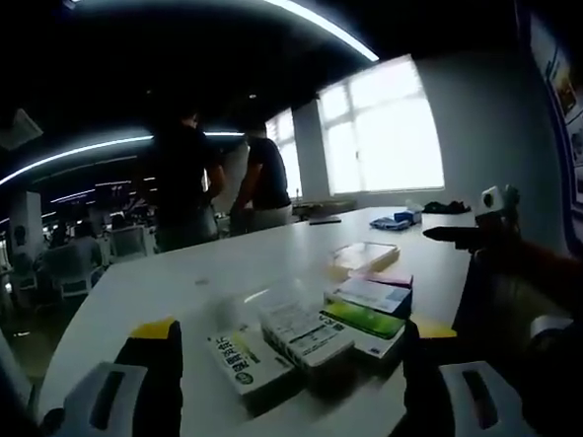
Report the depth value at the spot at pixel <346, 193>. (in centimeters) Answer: I'd estimate 274.3 centimeters.
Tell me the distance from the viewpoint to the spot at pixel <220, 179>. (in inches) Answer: 47.5 inches or so.
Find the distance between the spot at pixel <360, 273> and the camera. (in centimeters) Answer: It's 37.8 centimeters away.
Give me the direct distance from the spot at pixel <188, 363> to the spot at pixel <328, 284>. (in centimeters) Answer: I'd say 31.2 centimeters.
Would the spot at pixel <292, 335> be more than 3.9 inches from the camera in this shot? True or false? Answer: true
